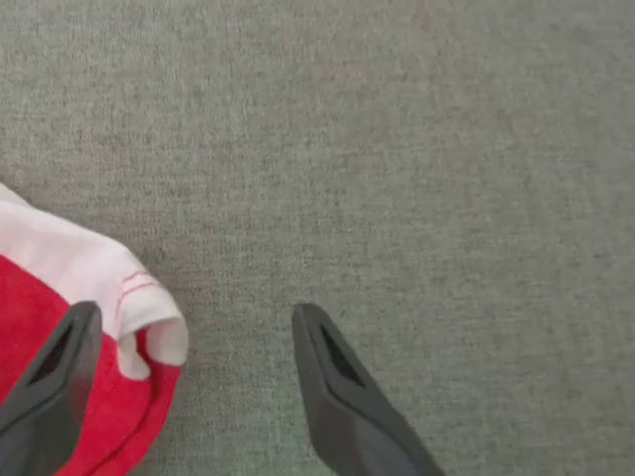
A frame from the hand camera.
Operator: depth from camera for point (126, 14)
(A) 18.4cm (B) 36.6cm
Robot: A
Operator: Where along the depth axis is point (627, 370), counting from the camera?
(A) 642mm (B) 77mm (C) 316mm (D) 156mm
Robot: D
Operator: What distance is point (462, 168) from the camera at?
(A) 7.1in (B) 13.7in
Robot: A
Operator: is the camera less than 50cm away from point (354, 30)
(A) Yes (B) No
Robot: A
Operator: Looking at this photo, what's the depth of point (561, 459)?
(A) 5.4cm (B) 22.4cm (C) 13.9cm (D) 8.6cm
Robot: C
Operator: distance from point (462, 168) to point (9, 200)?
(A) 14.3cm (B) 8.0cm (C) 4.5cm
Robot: A
